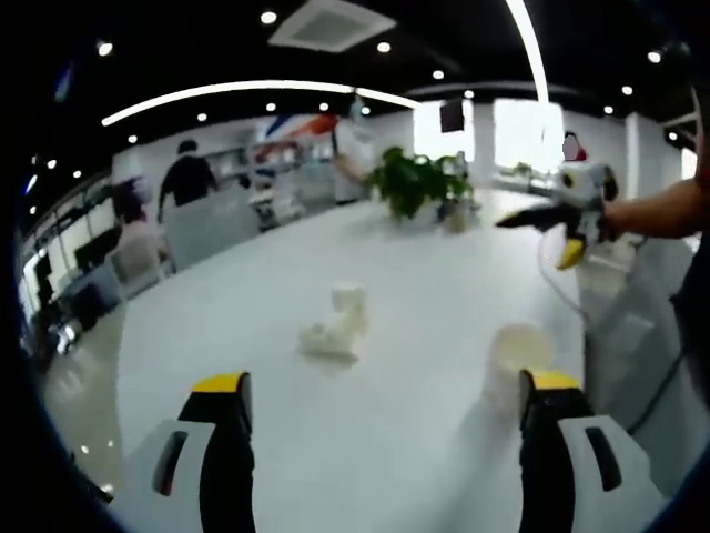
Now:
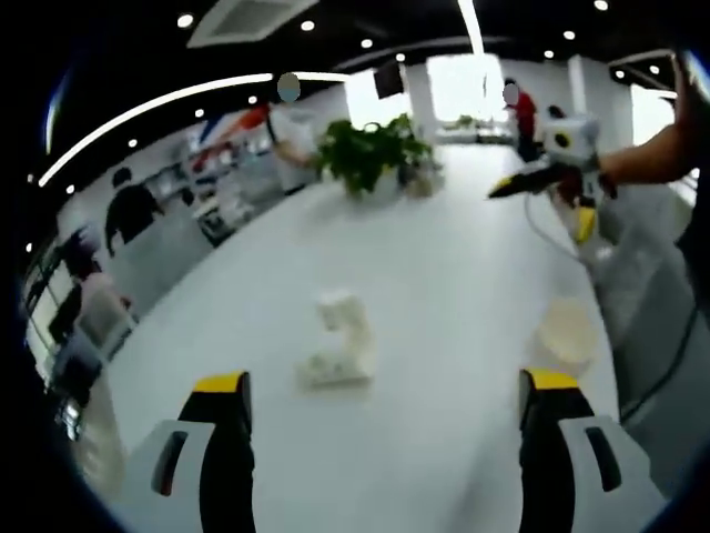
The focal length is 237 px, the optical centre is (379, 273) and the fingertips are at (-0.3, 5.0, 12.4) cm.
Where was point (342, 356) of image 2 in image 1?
[338, 330]
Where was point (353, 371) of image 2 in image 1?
[344, 346]
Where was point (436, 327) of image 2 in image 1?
[426, 333]
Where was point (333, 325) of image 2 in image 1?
[339, 308]
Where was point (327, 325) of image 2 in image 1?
[335, 307]
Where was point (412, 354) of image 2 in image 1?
[398, 349]
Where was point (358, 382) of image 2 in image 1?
[347, 359]
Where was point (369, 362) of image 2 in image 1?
[359, 345]
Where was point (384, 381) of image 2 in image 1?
[369, 364]
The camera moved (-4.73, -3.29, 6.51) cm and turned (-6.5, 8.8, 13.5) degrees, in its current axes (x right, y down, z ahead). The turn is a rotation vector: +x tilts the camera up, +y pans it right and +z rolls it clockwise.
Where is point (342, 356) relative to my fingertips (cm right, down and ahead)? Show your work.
Match in image 1: (338, 330)
Lens distortion: too large to triangulate
Depth by eye ≈ 25.3 cm
Right of the camera ≈ -4.2 cm
Down from the camera ≈ 9.4 cm
From the fingertips = (right, down, depth) - fingertips = (-4.2, 9.4, 25.3) - (-0.3, 5.0, 12.4) = (-3.9, 4.4, 12.9) cm
Is that point where the fingertips would close? no
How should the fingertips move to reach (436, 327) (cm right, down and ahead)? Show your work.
Match in image 1: (426, 333)
Lens distortion: small
Without the rotation = (426, 333) rotated by (6.5, -8.8, -13.5) degrees = (398, 296)
Shift in x = 398 - 436 = -38 px
Pixels from centre = 398 - 379 = 19 px
Depth = (focal length × move right - pixels from centre × move ahead) / shift = (237 × (-4.73) - 19 × 6.51) / (-38) = (-1121.01 - 123.69) / (-38) = -1244.7 / (-38) = 32.8 cm
Right of the camera ≈ 8.3 cm
Down from the camera ≈ 7.6 cm
From the fingertips = (right, down, depth) - fingertips = (8.3, 7.6, 32.8) - (-0.3, 5.0, 12.4) = (8.6, 2.6, 20.4) cm
Is that point where the fingertips would close? no
